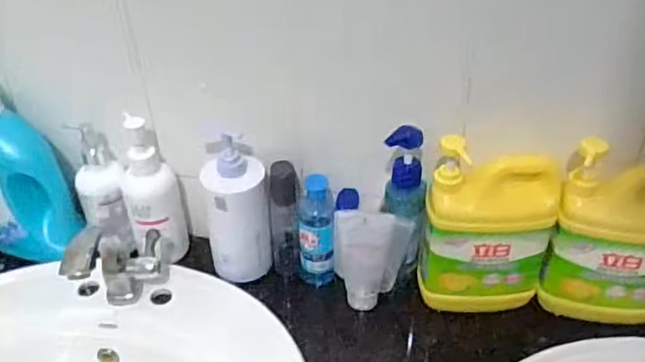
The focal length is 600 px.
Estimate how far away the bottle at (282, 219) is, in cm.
80.0
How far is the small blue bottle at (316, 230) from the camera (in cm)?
78.4
